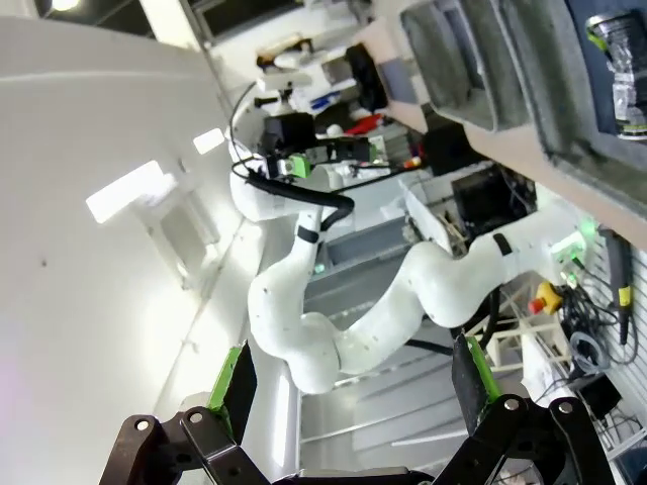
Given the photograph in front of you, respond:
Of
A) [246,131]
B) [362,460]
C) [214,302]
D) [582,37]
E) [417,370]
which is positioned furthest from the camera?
[417,370]

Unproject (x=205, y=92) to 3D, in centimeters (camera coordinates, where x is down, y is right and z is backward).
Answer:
(-224.5, -163.7, -476.0)

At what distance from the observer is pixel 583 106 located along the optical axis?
0.324 metres

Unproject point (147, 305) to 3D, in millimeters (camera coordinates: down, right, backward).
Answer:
(344, -1101, -2158)

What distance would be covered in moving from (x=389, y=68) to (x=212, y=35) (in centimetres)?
466.8

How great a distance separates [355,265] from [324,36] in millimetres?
3510

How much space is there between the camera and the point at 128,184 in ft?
7.922

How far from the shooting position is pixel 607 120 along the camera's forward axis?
298 millimetres

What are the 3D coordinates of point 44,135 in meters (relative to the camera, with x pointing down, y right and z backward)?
(-0.676, -1.620, -1.670)

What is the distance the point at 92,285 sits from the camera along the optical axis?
5.763 feet

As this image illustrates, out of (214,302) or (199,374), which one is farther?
(214,302)

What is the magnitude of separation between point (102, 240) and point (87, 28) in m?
1.967

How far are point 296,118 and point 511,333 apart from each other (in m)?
2.064

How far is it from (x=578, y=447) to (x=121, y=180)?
2.773 meters

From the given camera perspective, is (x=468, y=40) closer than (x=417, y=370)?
Yes

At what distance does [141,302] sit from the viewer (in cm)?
211.0

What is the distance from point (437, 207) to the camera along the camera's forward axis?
116.54 inches

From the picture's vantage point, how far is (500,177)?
2535 mm

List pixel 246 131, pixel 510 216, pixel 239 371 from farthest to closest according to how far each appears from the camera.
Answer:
pixel 510 216 > pixel 246 131 > pixel 239 371

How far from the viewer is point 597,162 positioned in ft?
1.068

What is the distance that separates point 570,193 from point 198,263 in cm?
290.7

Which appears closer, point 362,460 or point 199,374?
point 199,374

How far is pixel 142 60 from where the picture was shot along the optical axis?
3159 mm
